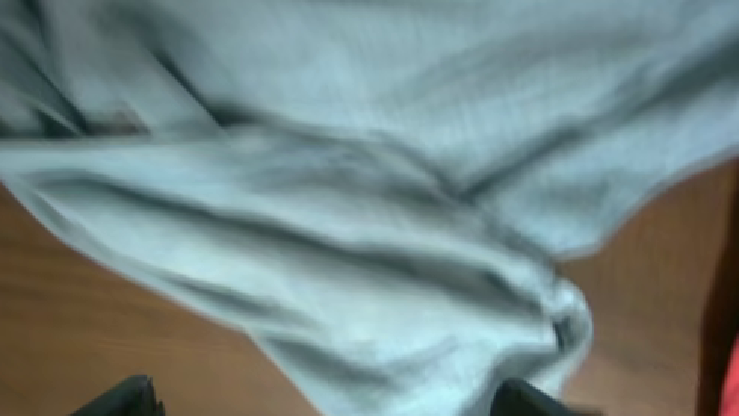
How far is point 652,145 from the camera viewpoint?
251mm

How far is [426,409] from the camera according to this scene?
0.24 metres

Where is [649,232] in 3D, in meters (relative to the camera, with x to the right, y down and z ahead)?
(0.136, 0.012, 0.253)

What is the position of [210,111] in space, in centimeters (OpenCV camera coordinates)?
(-7.3, -4.4, 22.0)

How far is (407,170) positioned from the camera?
23.4 cm

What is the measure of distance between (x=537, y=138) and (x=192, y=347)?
0.19 metres

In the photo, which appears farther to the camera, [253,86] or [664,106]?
[664,106]

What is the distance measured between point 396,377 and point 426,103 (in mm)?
131

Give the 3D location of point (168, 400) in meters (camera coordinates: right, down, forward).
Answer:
(-0.096, 0.092, 0.223)

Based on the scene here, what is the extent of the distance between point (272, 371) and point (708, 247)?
223 mm

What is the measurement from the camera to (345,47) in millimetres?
228

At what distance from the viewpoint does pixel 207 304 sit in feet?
0.73

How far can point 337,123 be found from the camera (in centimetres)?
22.9

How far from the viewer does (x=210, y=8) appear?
0.22 meters

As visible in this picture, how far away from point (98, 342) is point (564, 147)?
9.43 inches

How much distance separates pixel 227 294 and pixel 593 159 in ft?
0.61

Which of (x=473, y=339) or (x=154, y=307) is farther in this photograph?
(x=473, y=339)

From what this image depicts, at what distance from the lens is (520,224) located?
9.57 inches

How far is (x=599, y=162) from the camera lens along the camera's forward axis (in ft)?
0.81

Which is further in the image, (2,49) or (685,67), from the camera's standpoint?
(685,67)

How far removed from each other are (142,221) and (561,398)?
0.22 meters
